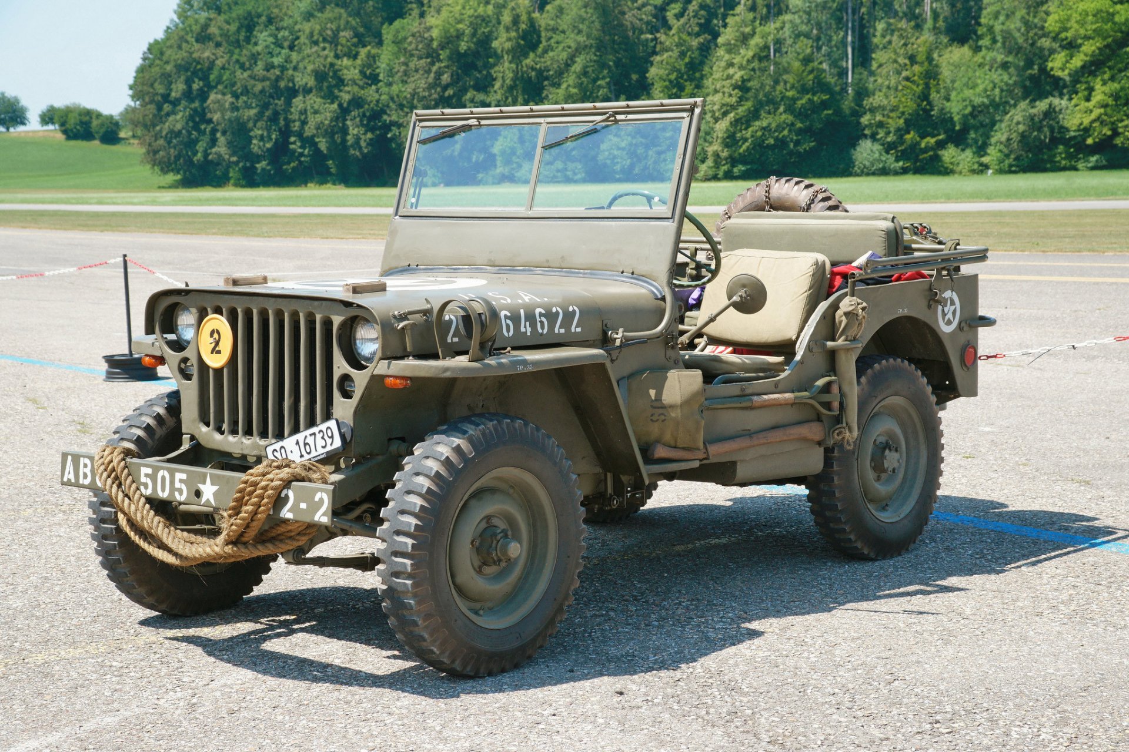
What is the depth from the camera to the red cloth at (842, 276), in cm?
624.2
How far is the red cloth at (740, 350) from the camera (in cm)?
628.3
